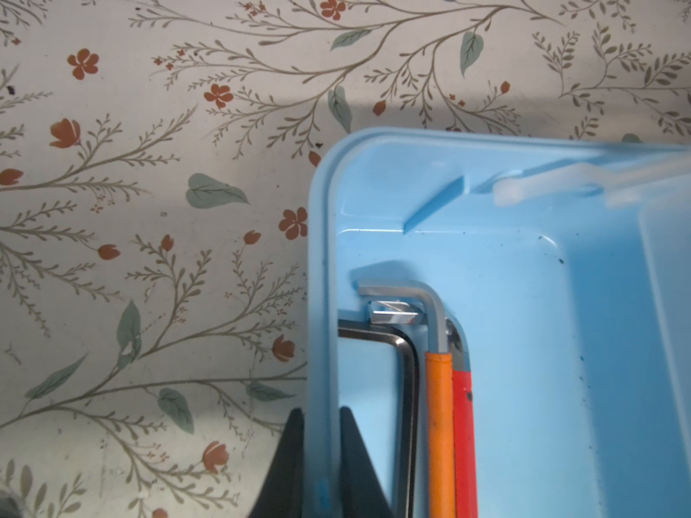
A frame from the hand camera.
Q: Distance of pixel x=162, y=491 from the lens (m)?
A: About 0.121 m from the camera.
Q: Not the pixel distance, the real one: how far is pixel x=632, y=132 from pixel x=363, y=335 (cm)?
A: Roughly 21.8 cm.
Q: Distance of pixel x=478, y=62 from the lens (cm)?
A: Maybe 19.5 cm.
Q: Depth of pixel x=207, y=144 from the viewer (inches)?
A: It's 6.0 in away.
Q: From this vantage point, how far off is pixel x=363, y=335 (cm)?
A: About 14.3 cm.
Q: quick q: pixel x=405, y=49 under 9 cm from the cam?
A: No
